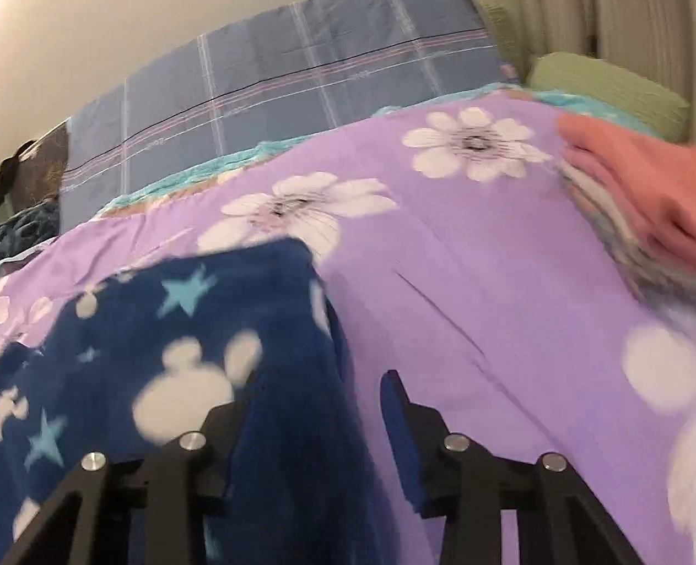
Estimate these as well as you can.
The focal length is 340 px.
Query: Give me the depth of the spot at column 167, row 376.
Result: That's 17.1 cm.
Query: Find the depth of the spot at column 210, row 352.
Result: Depth: 17.9 cm.
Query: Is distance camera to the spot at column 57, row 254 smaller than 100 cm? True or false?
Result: True.
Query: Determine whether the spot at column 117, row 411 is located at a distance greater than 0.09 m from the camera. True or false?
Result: True.
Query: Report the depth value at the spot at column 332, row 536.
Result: Estimated at 10.0 cm.
